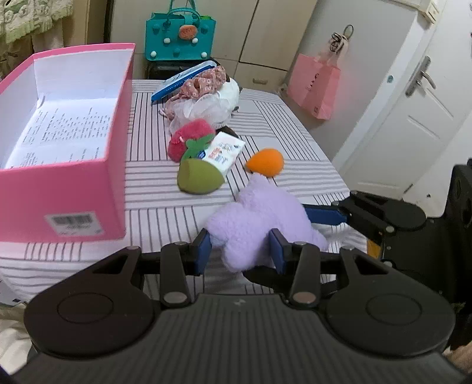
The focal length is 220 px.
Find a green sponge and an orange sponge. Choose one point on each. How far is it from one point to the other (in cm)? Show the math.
Green sponge: at (199, 179), depth ≈ 24.0 cm
Orange sponge: at (265, 162), depth ≈ 29.7 cm
Gap in the image plane ≈ 8.4 cm
Depth gap = 29.7 − 24.0 = 5.7 cm
Straight-line distance = √(gap in the image plane² + depth gap²) = √(8.4² + 5.7²) = 10.2 cm
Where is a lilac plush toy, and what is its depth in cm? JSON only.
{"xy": [260, 219], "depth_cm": 16.0}
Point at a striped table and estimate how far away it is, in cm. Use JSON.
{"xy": [165, 219], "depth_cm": 22.5}
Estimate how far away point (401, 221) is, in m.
0.144
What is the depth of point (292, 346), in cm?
3.9
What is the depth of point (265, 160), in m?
0.297
